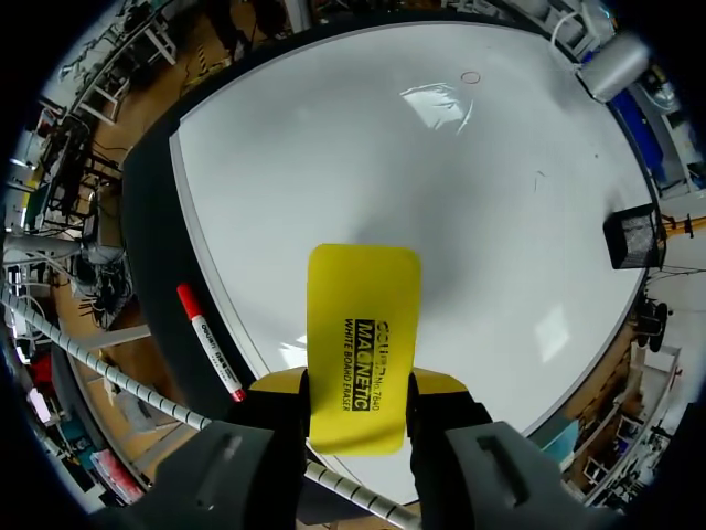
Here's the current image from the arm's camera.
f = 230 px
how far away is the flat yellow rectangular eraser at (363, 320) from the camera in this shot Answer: approximately 9.1 centimetres
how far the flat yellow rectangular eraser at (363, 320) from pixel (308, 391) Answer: approximately 4.0 centimetres
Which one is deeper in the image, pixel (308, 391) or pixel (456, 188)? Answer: pixel (456, 188)
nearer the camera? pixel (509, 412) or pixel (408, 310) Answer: pixel (408, 310)
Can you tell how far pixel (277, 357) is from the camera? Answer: approximately 18.5 centimetres
